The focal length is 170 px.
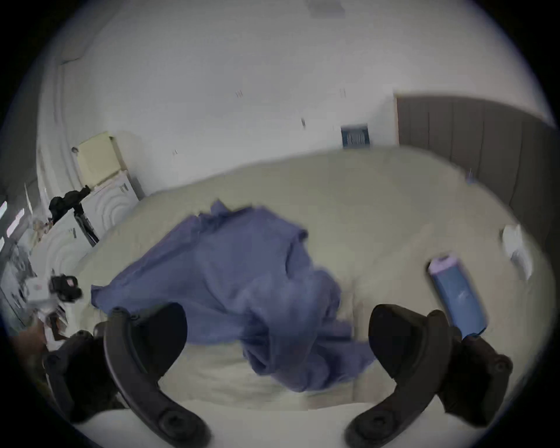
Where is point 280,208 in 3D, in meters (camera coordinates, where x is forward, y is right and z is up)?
(0.481, 0.001, 0.047)

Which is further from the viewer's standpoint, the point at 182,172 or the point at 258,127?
the point at 182,172

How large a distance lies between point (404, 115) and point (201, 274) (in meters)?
1.085

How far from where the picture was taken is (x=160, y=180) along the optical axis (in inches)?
46.56

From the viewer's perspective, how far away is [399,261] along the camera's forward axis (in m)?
0.236

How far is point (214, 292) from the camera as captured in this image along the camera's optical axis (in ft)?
0.878

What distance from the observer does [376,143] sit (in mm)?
893

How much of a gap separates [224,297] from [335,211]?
318mm

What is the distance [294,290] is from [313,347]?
9.0 cm

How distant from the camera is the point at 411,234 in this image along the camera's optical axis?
0.269m

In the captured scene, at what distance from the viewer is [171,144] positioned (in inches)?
39.51

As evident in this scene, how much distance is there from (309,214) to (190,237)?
13.04 inches

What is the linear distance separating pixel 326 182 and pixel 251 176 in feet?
1.422

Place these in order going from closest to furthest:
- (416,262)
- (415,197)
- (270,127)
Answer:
(416,262) < (415,197) < (270,127)

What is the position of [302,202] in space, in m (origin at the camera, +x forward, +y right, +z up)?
(0.481, 0.066, 0.064)

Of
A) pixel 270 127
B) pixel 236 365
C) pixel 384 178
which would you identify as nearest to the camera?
pixel 236 365

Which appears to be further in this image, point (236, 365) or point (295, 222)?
point (295, 222)

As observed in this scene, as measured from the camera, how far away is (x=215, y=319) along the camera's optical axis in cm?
22.4

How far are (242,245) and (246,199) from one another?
0.281 metres

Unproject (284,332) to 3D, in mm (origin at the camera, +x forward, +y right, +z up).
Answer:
(182, 6, -137)

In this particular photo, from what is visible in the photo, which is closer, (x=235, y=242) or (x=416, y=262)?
(x=416, y=262)

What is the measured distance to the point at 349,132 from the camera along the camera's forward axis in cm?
88.5

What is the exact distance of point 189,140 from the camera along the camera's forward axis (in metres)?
0.986
